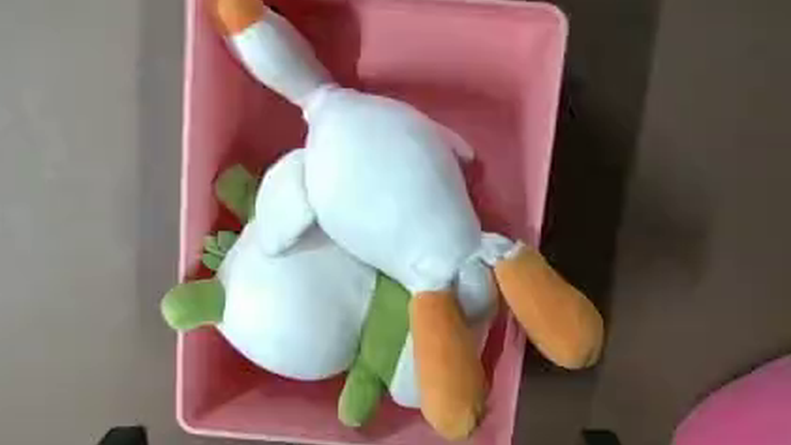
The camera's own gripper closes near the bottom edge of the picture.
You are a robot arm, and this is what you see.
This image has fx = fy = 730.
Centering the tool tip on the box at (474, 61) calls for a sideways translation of 0.06 m right.
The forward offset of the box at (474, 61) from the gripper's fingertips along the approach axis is 0.42 m.
